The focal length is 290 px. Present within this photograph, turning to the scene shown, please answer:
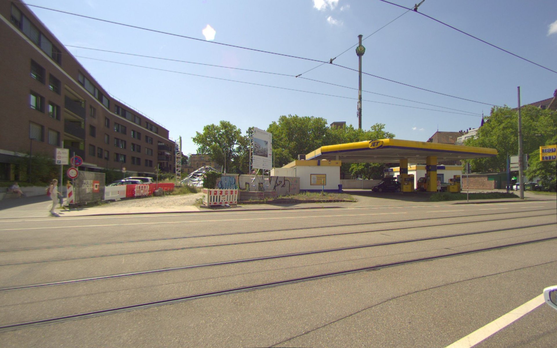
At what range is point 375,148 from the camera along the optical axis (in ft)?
105

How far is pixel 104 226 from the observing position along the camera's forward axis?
9.23m

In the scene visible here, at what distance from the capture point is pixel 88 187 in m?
18.4

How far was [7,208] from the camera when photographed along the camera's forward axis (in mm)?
14874

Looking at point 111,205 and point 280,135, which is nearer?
point 111,205

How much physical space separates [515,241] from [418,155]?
35907 mm

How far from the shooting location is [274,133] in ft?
241

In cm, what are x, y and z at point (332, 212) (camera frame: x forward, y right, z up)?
(1358, 244, -168)

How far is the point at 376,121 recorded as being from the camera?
7682 cm

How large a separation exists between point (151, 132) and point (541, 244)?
81999 millimetres

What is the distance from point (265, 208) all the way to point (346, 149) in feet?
58.6

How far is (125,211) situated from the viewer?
14.5 meters

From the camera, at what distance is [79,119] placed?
41.9 meters

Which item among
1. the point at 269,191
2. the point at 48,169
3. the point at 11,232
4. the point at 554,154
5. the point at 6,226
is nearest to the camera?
the point at 11,232

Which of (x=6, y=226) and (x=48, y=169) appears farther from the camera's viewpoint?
(x=48, y=169)

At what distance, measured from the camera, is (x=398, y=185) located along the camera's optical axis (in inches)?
1461

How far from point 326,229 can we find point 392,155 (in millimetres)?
34865

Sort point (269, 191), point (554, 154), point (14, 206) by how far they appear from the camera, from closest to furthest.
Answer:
point (14, 206), point (269, 191), point (554, 154)

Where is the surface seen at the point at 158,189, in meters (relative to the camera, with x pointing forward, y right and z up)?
(26.60, -11.41, -1.18)

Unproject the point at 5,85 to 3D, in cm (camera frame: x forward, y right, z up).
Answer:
(2410, -2326, 734)

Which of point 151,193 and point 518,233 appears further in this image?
point 151,193

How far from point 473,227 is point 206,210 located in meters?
11.7

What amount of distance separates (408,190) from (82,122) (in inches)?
1850
